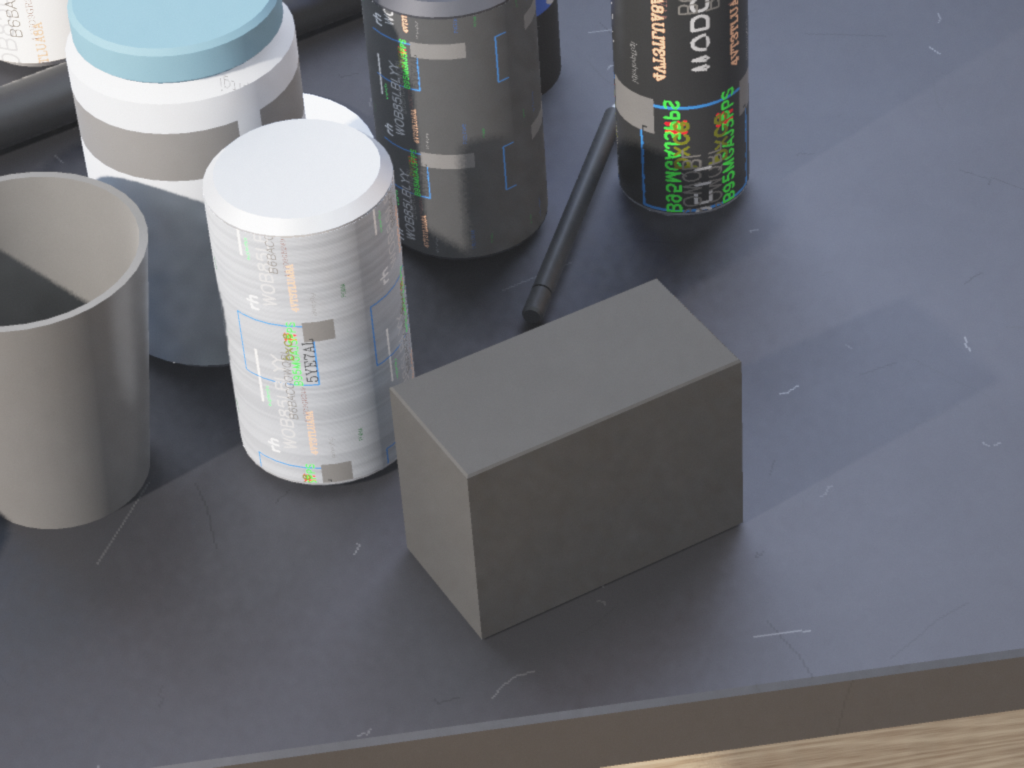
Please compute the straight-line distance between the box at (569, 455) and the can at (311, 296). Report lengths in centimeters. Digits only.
10.8
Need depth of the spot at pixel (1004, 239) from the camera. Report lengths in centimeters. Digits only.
116.2
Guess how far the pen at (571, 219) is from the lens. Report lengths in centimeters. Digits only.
117.5
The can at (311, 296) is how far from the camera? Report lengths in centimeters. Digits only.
101.4
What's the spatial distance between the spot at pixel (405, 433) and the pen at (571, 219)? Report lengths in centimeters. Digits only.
20.1
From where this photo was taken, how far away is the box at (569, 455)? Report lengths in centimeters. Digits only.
98.1
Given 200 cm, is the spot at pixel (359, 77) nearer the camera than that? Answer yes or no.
Yes.
